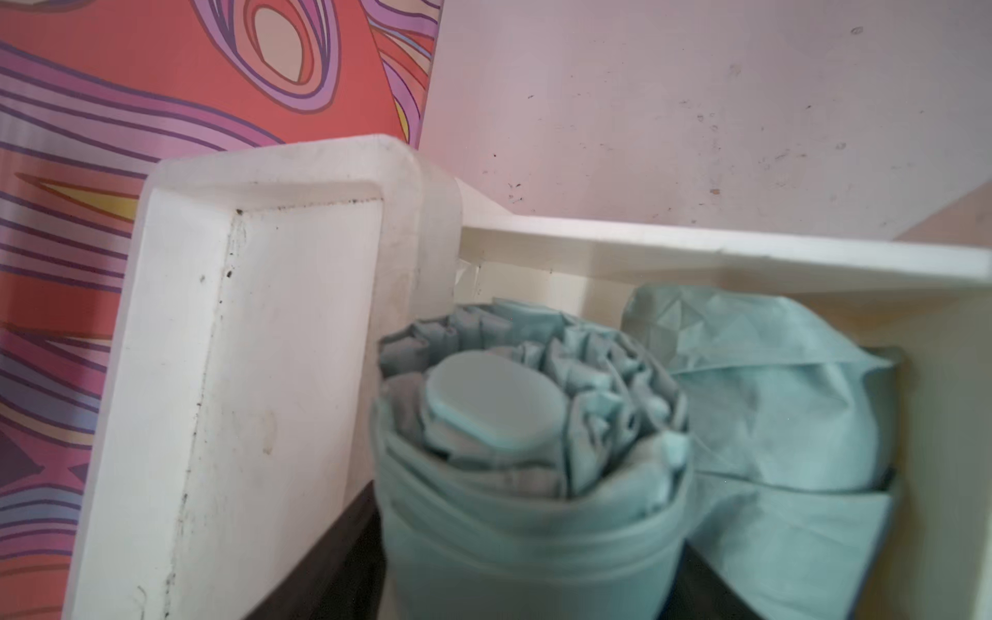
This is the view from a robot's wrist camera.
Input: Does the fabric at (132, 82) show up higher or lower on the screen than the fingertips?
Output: The fabric at (132, 82) is higher in the photo.
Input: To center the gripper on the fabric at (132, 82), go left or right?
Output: With the gripper as reference, the fabric at (132, 82) sits to the left.
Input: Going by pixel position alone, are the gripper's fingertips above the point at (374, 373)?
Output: No.
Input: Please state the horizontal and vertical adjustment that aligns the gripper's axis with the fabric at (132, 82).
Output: To line the gripper up with the fabric at (132, 82) in its own frame, it should move 0.321 meters to the left and 0.114 meters up.
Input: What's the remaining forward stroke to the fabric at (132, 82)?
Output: Ignoring sideways offset, the fabric at (132, 82) is ahead of the fingertips along the tool axis by 0.291 meters.
